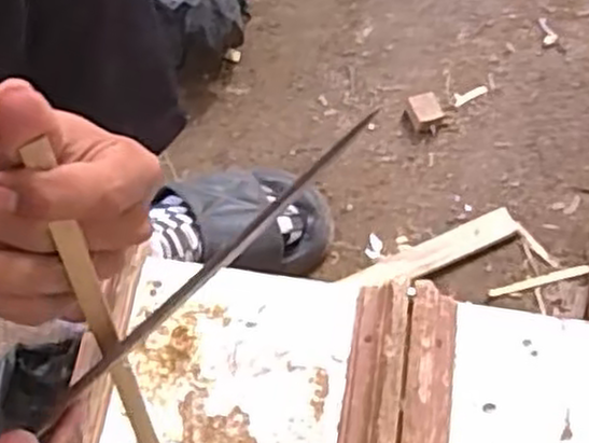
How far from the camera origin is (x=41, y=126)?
0.265 metres

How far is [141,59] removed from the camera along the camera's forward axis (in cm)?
56.1

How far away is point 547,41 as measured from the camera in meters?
0.941

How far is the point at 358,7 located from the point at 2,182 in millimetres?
766

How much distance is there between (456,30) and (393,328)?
59.2cm

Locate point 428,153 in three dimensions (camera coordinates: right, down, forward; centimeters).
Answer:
(14.4, -7.3, 87.7)

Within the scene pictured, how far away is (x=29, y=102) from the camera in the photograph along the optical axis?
260 millimetres

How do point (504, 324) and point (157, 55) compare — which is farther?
point (157, 55)

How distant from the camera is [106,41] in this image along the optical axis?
0.518 m

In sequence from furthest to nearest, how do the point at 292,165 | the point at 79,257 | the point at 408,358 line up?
the point at 292,165 > the point at 408,358 > the point at 79,257

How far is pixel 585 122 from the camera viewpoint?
89.3 cm

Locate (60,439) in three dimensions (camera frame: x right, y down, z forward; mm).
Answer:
(-97, 91, 333)

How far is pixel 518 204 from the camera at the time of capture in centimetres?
84.7

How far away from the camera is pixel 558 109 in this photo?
2.963 ft

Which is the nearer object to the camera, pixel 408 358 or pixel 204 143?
pixel 408 358

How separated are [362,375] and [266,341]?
0.199ft

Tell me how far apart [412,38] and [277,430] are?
0.618 metres

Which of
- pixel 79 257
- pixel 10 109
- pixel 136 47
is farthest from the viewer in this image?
pixel 136 47

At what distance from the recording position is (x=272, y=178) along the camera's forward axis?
83.3 centimetres

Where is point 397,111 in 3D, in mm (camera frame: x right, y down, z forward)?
(113, -120, 889)

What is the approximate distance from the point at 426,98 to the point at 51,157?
0.654 meters

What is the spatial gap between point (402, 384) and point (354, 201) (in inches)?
17.05

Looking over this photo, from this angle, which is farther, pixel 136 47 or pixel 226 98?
pixel 226 98
